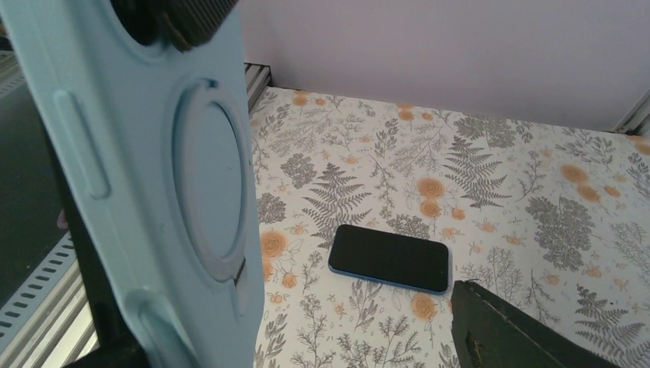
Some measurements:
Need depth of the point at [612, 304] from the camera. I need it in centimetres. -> 39 centimetres
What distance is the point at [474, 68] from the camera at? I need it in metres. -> 0.61 metres
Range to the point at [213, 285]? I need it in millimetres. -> 76 millimetres
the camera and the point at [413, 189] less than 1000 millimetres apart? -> yes
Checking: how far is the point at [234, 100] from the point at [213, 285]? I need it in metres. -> 0.05 metres
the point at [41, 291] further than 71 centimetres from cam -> no
